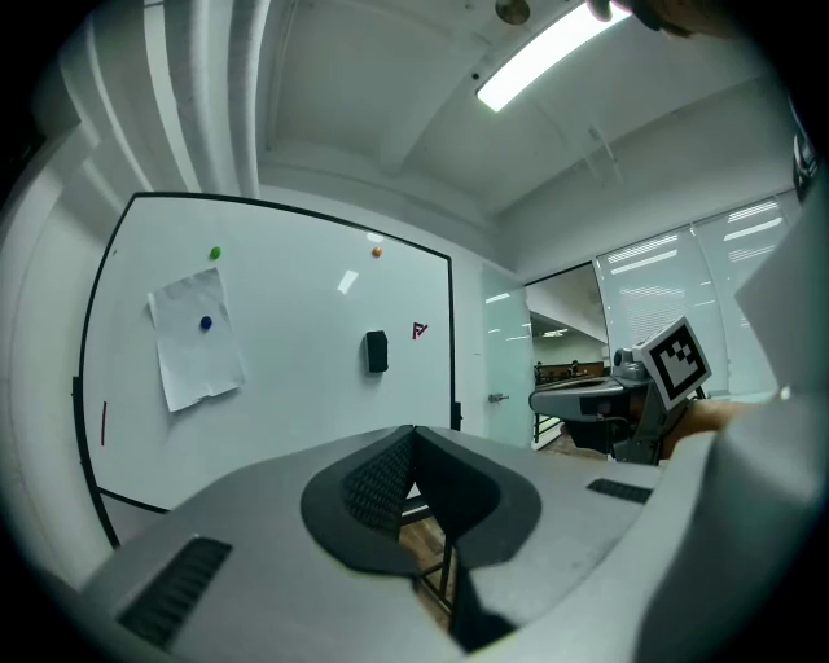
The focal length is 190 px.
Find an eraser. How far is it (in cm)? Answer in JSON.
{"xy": [376, 352], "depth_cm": 52.4}
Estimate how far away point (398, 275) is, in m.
0.64
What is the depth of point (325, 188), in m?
1.44
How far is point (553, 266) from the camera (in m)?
2.08
